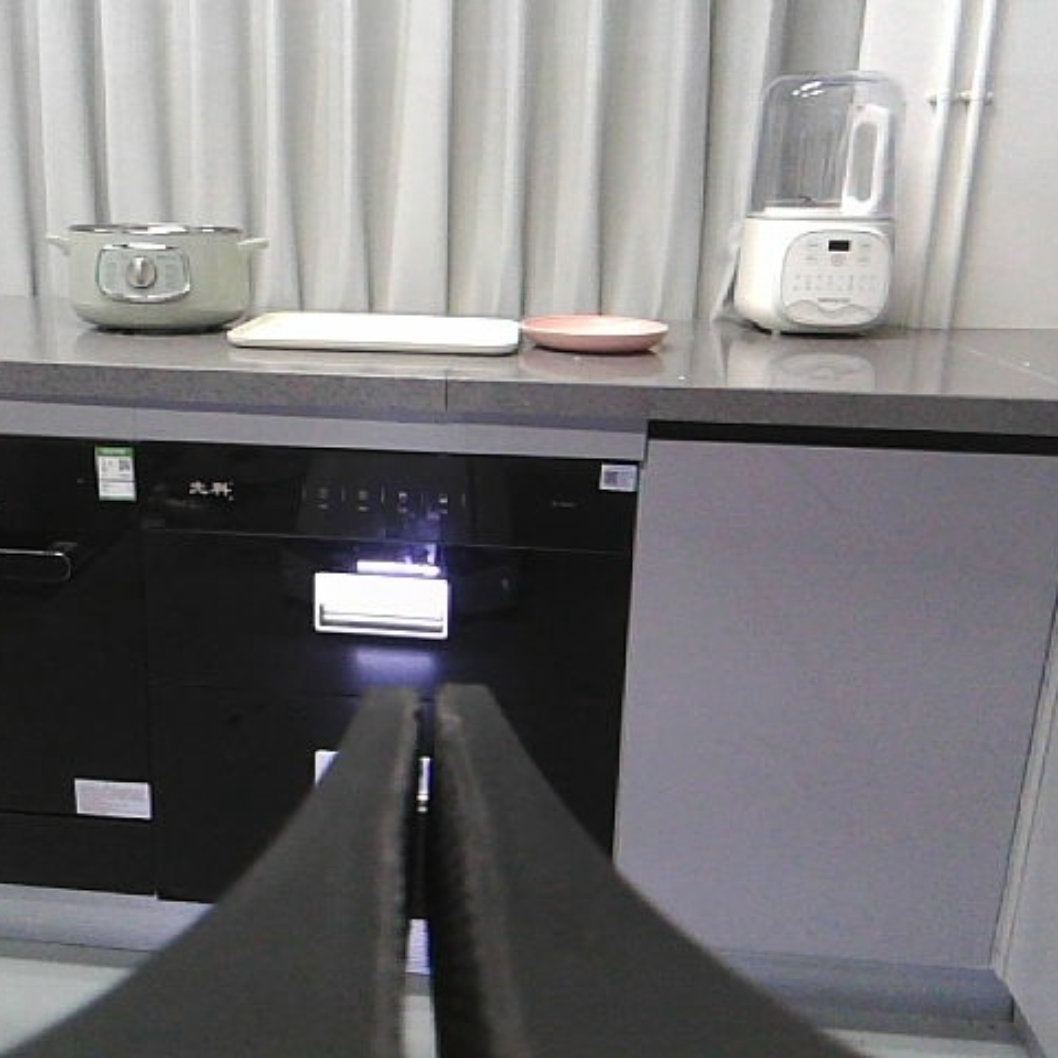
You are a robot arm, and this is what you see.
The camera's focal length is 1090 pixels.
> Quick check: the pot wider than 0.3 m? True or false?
false
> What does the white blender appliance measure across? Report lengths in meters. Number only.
0.22
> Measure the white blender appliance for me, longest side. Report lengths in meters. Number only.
0.36
